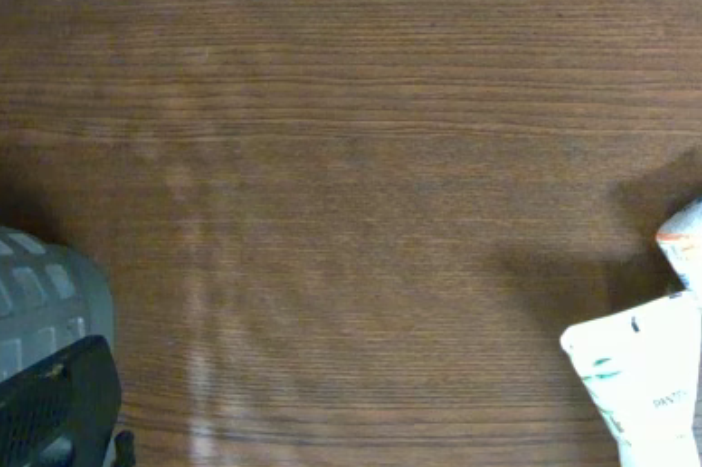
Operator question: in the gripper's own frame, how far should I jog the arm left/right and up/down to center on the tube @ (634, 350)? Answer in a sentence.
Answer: The sideways and vertical offset from the gripper's axis to the tube @ (634, 350) is 9.9 centimeters to the right and 12.2 centimeters down.
